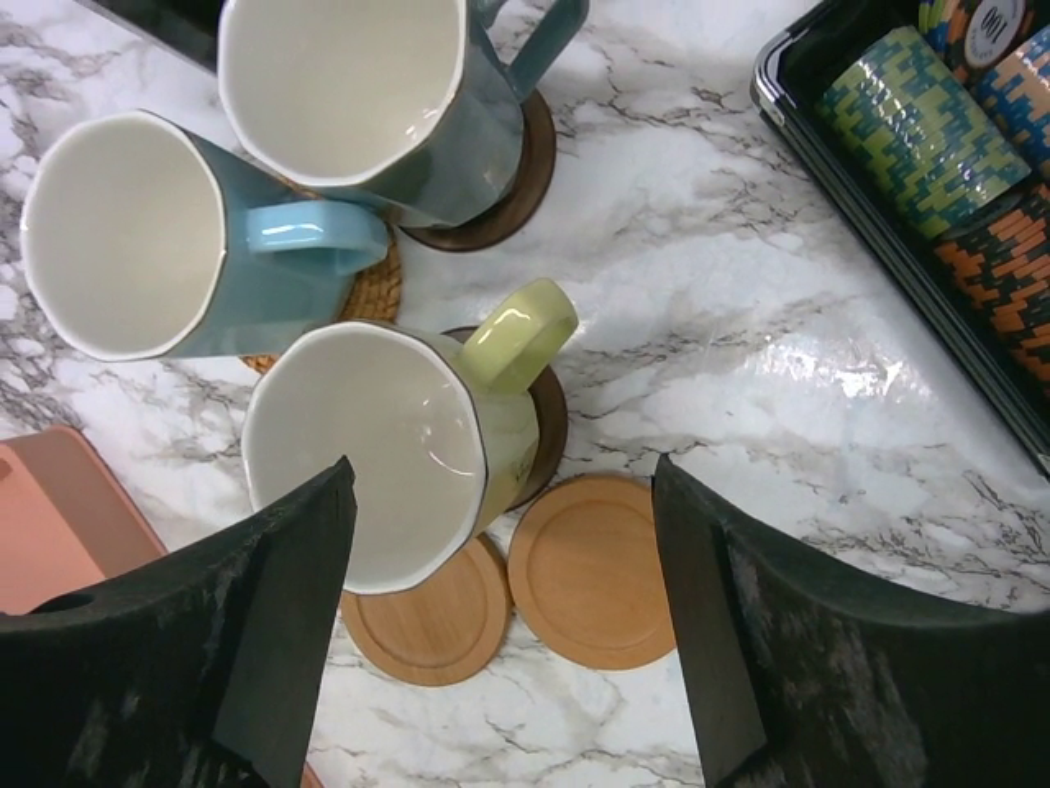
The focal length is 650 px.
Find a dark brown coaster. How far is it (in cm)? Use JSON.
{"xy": [515, 209], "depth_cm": 29.6}
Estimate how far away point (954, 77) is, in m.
0.220
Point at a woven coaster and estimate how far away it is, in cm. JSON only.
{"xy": [373, 299], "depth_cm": 31.5}
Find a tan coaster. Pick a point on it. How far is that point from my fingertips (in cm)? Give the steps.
Where the fingertips would meet: pixel (503, 482), depth ≈ 14.9 cm
Tan coaster: pixel (584, 573), depth ≈ 29.7 cm
Forward = object depth - fingertip depth = 29.7 - 14.9 = 14.8 cm
Right of the fingertips ≈ 3.2 cm
Down from the fingertips ≈ 6.2 cm
Straight-line distance = √(forward² + right² + down²) = √(14.8² + 3.2² + 6.2²) = 16.4 cm
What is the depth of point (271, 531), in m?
0.105
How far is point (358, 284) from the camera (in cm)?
31.6
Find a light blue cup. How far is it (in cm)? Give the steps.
Location: (166, 247)
Edge pixels: (146, 357), (236, 156)
Span in pixels = √((236 - 146)² + (357 - 156)²) = 220 px
True span ≈ 7.4 cm
Depth = focal length × true span / span in pixels = 650 × 7.4 / 220 = 21.9 cm
